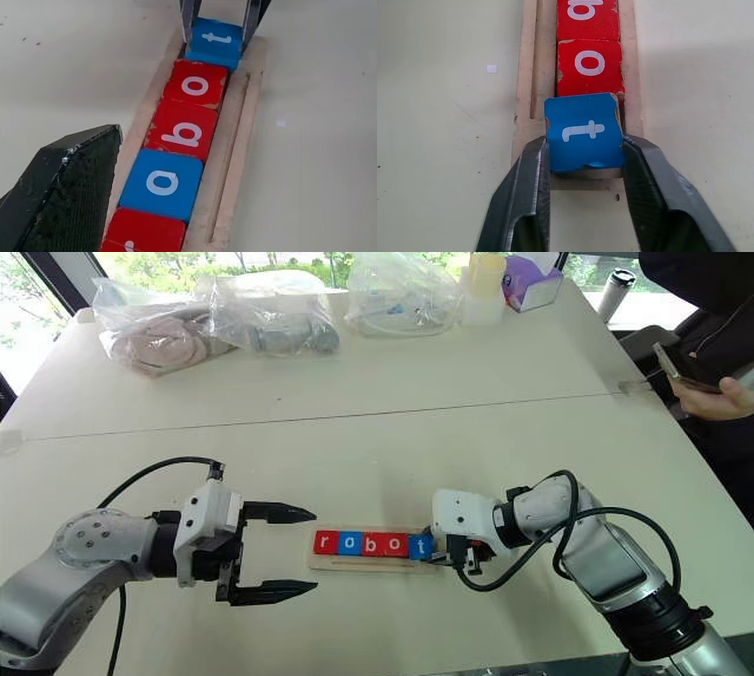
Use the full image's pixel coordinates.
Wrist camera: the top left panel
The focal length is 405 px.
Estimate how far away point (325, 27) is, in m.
0.273
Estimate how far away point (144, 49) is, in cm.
25.2
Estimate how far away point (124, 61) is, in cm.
24.5
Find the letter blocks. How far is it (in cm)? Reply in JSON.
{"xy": [175, 161], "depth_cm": 19.0}
